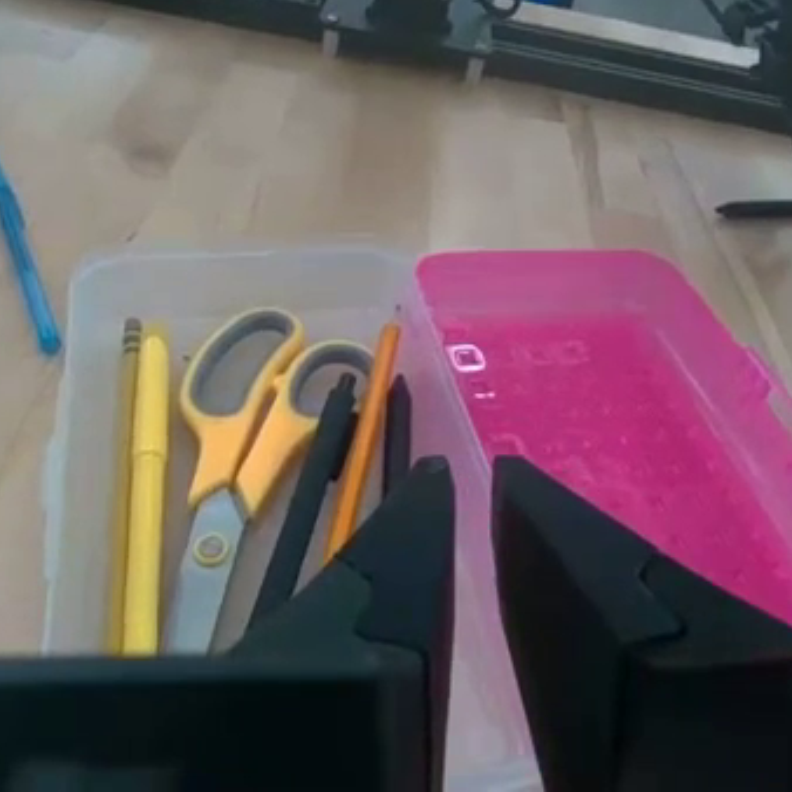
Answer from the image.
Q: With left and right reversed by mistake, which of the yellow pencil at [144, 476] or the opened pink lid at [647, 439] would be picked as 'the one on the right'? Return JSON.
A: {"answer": "the yellow pencil"}
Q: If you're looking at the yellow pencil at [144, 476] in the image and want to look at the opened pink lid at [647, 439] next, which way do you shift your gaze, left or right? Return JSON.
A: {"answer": "right"}
